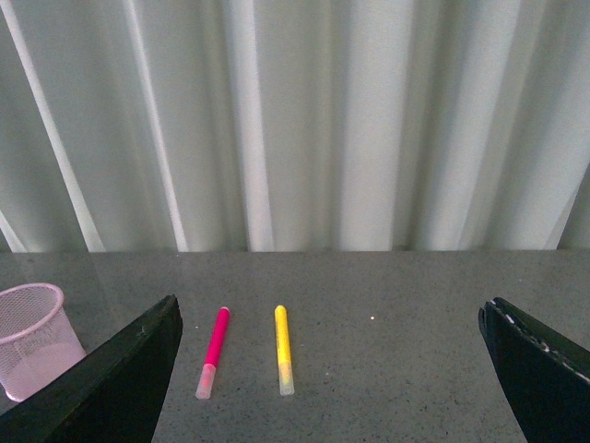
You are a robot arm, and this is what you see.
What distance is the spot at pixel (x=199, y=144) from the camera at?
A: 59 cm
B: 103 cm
A
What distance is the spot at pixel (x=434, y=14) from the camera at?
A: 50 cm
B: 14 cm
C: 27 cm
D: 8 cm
A
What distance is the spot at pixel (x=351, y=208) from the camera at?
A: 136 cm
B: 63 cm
B
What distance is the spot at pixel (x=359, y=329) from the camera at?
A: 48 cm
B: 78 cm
A
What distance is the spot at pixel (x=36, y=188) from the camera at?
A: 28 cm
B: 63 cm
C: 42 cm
B
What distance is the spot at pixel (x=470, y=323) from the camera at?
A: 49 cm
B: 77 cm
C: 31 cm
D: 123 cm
A
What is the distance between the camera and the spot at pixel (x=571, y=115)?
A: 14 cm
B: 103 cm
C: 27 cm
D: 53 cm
D
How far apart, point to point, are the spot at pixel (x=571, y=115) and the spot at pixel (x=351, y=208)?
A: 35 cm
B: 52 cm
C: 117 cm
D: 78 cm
A
